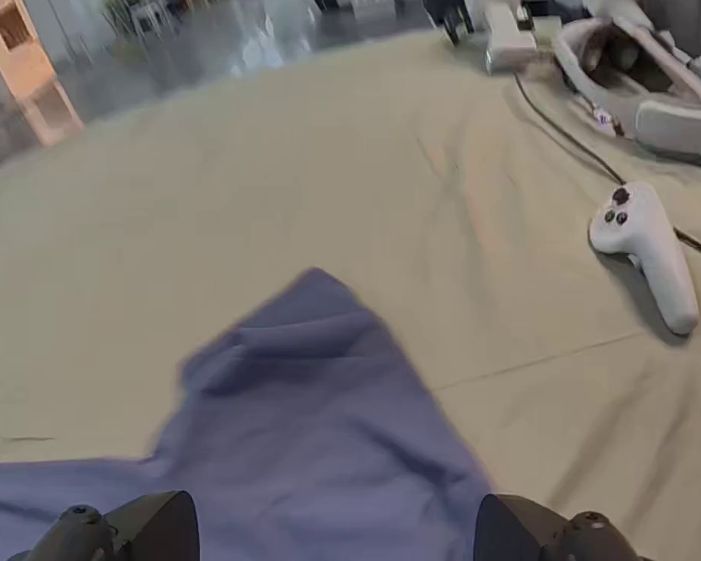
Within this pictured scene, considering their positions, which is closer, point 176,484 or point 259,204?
point 176,484

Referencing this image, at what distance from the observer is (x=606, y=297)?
0.282 m

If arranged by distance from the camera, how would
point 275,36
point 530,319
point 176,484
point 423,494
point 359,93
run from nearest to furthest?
1. point 423,494
2. point 176,484
3. point 530,319
4. point 359,93
5. point 275,36

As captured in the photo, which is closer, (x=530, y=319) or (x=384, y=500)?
(x=384, y=500)

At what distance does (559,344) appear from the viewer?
265 millimetres

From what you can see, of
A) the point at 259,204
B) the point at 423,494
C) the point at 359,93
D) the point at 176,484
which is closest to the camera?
the point at 423,494

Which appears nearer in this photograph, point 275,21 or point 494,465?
point 494,465

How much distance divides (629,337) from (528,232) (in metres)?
0.124

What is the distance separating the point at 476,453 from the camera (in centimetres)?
22.7

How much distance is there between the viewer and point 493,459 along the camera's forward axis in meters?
0.222

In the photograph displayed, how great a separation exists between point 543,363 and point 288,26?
12.472ft

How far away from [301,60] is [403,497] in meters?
0.825

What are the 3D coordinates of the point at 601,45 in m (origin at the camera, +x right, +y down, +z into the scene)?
(0.353, -0.336, 0.486)

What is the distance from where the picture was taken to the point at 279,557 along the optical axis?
0.202m

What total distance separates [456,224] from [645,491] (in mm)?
255

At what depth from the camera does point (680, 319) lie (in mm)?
240

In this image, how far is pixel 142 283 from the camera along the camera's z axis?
1.280ft

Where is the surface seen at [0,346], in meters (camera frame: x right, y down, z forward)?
(-0.392, 0.067, 0.372)

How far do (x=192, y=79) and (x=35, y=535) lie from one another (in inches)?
124.49

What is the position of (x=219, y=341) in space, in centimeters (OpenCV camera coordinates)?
(-10.2, 4.7, 32.0)

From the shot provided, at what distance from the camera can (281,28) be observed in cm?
324.2

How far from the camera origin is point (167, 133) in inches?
26.36

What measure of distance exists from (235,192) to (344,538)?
1.243 ft
